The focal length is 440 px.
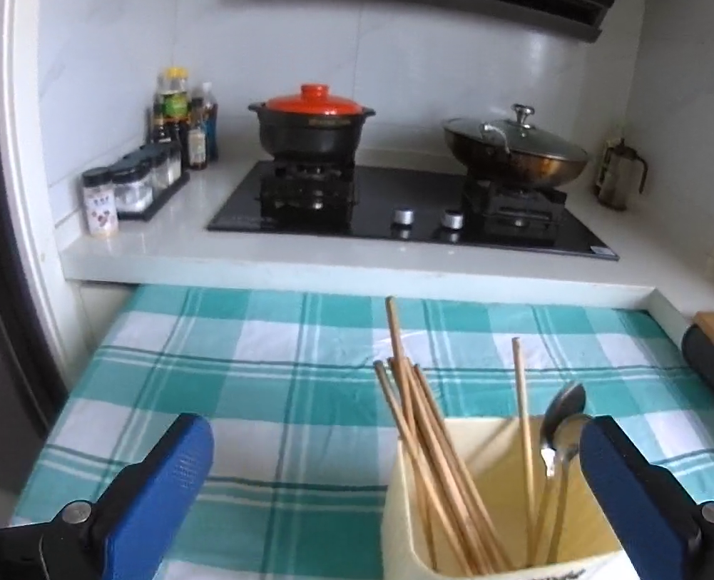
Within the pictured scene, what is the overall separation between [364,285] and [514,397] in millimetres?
270

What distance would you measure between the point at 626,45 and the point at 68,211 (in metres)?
1.401

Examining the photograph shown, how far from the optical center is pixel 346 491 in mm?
381

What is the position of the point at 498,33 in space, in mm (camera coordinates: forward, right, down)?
(952, 350, -664)

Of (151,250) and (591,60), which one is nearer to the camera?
(151,250)

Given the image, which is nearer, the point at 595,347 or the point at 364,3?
the point at 595,347

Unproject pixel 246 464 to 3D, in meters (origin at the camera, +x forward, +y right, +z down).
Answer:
(0.398, -0.110, 0.169)

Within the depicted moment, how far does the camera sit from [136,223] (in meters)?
0.721

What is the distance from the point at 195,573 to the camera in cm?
29.2

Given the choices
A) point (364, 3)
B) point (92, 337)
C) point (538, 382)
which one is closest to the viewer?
point (538, 382)

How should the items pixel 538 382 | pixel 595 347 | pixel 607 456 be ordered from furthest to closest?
pixel 595 347 → pixel 538 382 → pixel 607 456

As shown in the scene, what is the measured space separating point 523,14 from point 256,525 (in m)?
1.111

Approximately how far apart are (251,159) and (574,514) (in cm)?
105.5

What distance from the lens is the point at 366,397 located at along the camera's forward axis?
49.2cm

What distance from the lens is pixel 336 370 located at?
1.722ft

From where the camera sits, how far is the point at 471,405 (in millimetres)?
485

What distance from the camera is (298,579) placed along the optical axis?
30.0 cm

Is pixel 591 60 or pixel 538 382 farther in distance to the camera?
pixel 591 60

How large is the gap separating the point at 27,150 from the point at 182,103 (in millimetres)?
493

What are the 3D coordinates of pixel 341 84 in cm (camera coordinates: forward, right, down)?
(103.2, -4.7, -51.9)

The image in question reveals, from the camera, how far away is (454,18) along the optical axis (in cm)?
93.8

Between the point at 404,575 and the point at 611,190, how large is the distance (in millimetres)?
1133

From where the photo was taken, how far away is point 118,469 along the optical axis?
1.211ft
